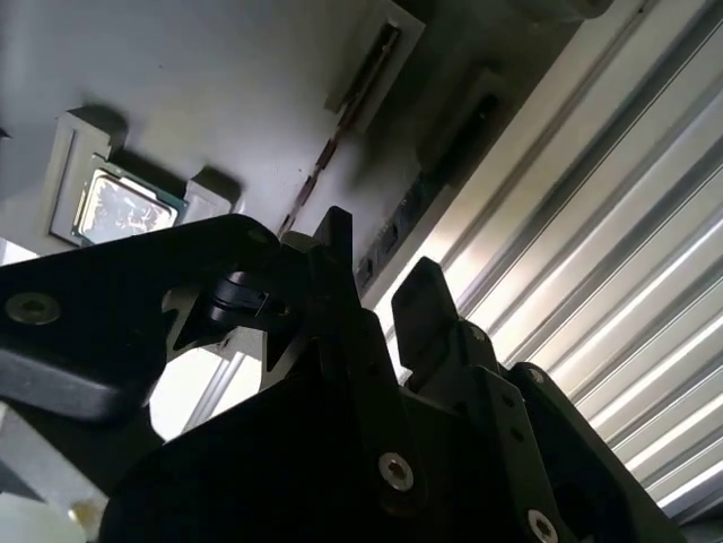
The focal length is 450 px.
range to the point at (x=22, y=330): 6.2 cm
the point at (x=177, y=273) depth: 8.6 cm
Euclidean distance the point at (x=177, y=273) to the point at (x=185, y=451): 3.7 cm
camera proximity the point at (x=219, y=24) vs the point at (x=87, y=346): the point at (x=87, y=346)
